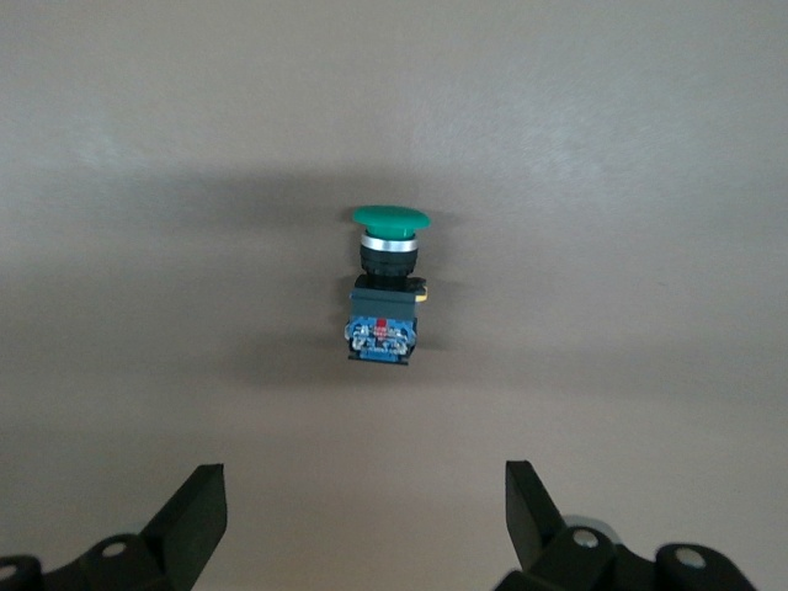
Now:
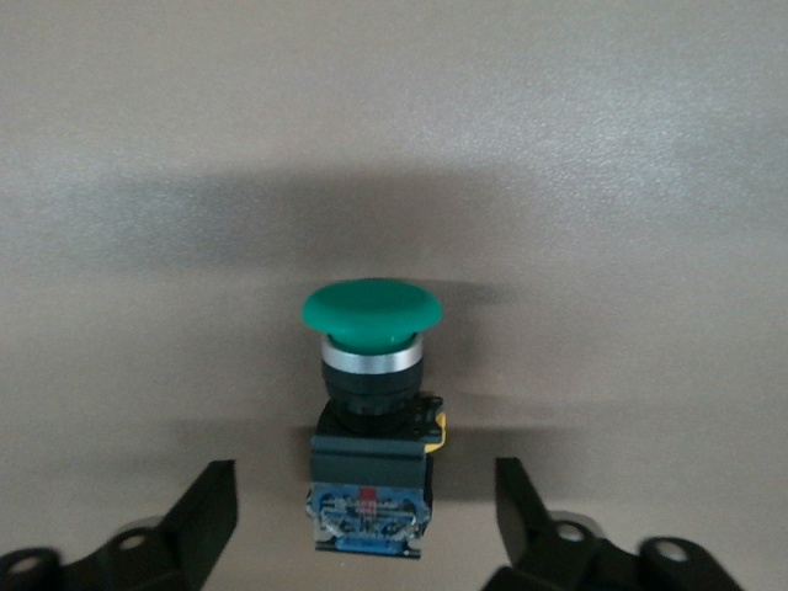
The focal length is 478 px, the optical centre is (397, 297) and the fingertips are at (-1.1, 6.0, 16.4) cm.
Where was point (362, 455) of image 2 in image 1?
[380, 300]
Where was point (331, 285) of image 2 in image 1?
[366, 206]
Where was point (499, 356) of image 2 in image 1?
[461, 258]
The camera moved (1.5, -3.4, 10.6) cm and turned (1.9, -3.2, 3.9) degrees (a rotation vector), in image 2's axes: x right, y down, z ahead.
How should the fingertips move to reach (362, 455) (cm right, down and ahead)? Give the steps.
Match in image 1: (380, 300)
Lens distortion: small
Corrected for the turn = (380, 300) rotated by (-1.9, 3.2, -3.9) degrees = (407, 316)
Shift in y = 316 - 455 = -139 px
Pixels from centre = 316 - 297 = 19 px
Depth = (focal length * move down - pixels from centre * move ahead) / shift = (478 * (-3.4) - 19 * 10.6) / (-139) = (-1625.2 - 201.4) / (-139) = -1826.6 / (-139) = 13.1 cm
Right of the camera = (x - centre x) * depth / focal length = (362 - 397) * 13.1 / 478 = -1.0 cm
Down from the camera = (y - centre y) * depth / focal length = (455 - 297) * 13.1 / 478 = 4.3 cm
Offset = (right, down, depth) - fingertips = (-1.0, 4.3, 13.1) - (-1.1, 6.0, 16.4) = (0.1, -1.7, -3.3) cm
Between the fingers? no
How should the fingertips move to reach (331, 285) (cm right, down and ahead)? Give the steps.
Match in image 1: (366, 206)
Lens distortion: small
Corrected for the turn = (366, 206) rotated by (-1.9, 3.2, -3.9) degrees = (387, 224)
Shift in y = 224 - 285 = -61 px
Pixels from centre = 224 - 297 = -73 px
Depth = (focal length * move down - pixels from centre * move ahead) / shift = (478 * (-3.4) - (-73) * 10.6) / (-61) = (-1625.2 - (-773.8)) / (-61) = -851.4 / (-61) = 14.0 cm
Right of the camera = (x - centre x) * depth / focal length = (331 - 397) * 14.0 / 478 = -1.9 cm
Down from the camera = (y - centre y) * depth / focal length = (285 - 297) * 14.0 / 478 = -0.4 cm
Offset = (right, down, depth) - fingertips = (-1.9, -0.4, 14.0) - (-1.1, 6.0, 16.4) = (-0.8, -6.4, -2.4) cm
Between the fingers? no
